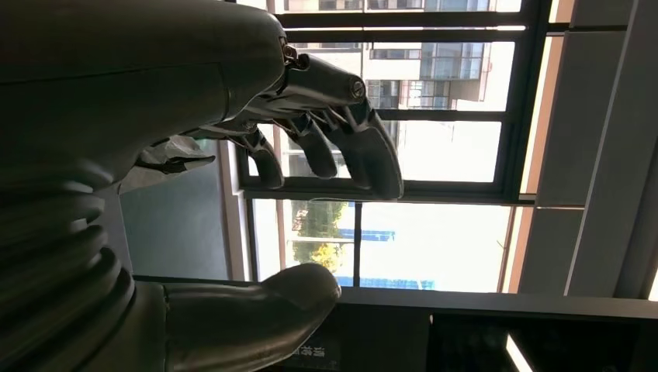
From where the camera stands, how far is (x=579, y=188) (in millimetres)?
2471

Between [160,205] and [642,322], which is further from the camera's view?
[160,205]

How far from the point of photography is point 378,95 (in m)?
2.63

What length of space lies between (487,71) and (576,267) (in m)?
1.58

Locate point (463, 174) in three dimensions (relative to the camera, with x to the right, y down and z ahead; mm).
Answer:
(1087, -107, 2711)

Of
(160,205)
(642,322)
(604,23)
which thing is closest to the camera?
(642,322)

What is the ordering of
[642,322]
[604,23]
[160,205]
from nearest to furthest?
[642,322]
[160,205]
[604,23]

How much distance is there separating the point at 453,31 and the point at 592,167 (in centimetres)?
142.1

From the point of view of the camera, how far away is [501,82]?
2487mm

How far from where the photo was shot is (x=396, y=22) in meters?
2.43

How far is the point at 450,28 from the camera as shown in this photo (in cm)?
239.9

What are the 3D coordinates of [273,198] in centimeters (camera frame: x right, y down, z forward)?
(-49.0, 8.8, 293.4)

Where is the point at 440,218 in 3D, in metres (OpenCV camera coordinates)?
(0.955, 0.261, 2.888)

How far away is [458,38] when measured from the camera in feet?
7.90

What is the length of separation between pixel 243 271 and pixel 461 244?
1.95 m

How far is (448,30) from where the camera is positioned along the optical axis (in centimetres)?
240.7

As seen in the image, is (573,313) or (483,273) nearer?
(573,313)

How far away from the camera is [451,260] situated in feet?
9.79

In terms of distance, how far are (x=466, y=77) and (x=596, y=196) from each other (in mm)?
1219

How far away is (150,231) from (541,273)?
9.763ft

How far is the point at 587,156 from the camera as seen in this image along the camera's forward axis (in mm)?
2407

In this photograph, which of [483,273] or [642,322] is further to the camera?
[483,273]

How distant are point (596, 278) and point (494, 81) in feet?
5.31
